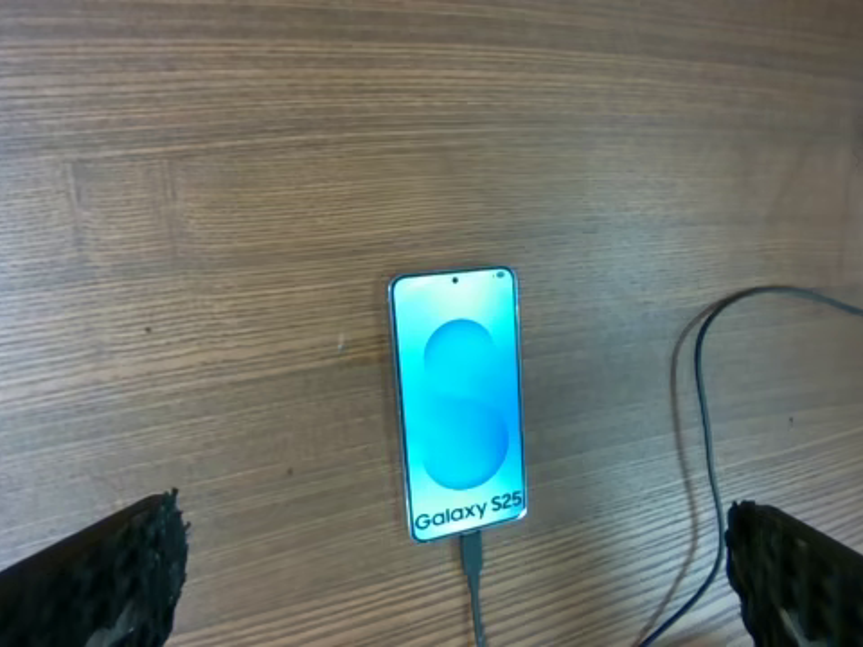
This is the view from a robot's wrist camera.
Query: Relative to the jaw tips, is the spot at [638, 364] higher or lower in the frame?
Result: higher
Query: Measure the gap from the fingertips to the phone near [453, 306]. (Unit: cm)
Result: 21.4
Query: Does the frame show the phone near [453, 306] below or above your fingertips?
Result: above
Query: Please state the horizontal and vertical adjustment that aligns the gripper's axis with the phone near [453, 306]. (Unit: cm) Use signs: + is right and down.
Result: (-0.7, 5.3)
